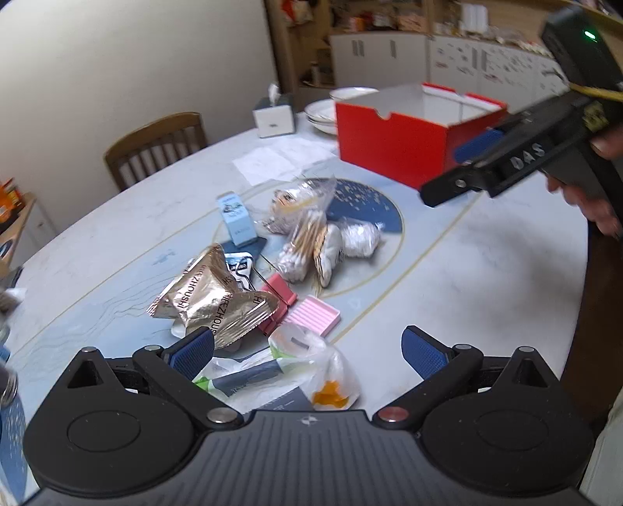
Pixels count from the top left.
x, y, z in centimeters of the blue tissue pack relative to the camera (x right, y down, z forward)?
(-8.4, -4.5, 34.4)
